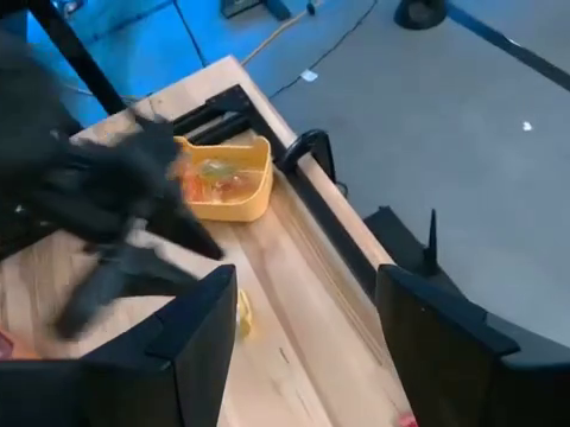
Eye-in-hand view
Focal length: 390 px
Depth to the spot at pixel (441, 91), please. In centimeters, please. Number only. 168.9
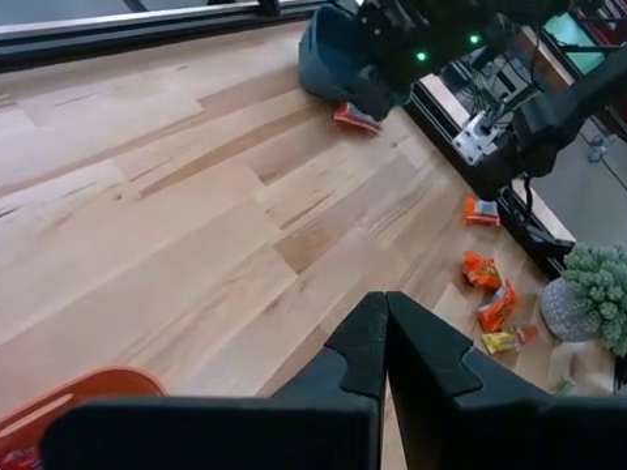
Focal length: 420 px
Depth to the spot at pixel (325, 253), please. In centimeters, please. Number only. 43.7
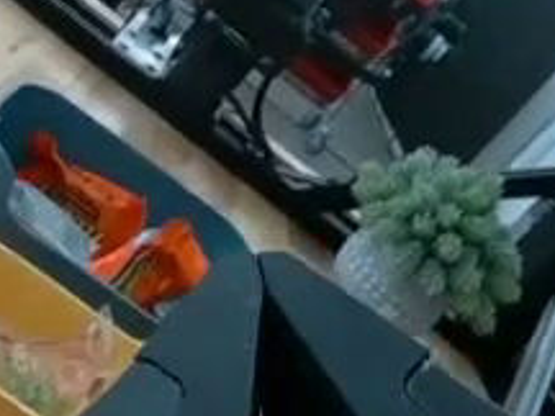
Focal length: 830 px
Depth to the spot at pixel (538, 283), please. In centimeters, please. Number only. 77.7
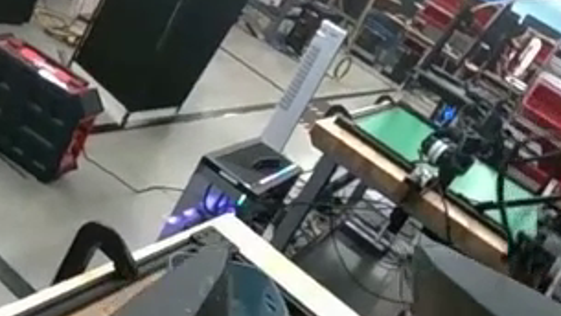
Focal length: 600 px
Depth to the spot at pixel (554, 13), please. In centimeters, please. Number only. 473.6
